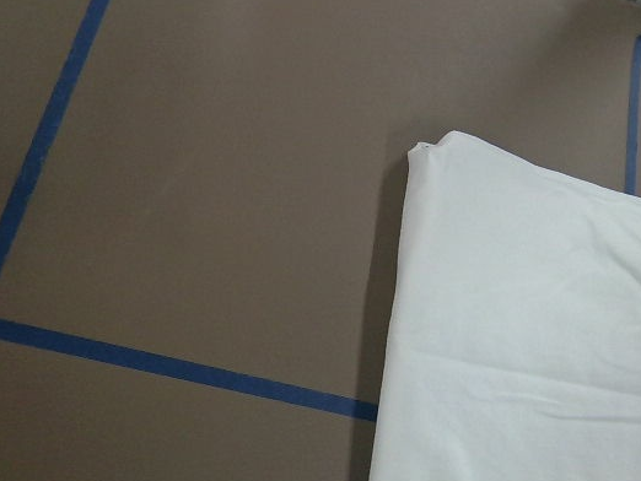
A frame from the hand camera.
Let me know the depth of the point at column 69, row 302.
The camera is 12.0 in from the point at column 69, row 302.

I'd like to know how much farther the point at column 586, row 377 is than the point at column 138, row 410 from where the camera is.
3.1 in, approximately.

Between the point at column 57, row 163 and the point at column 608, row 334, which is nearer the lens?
The point at column 57, row 163 is closest.

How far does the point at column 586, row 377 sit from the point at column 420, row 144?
Best guess: 7.5 in.

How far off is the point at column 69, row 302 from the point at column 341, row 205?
They're about 6.5 in apart.

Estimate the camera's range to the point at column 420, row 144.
15.1 in.

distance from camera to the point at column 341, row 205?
Close to 14.2 in.

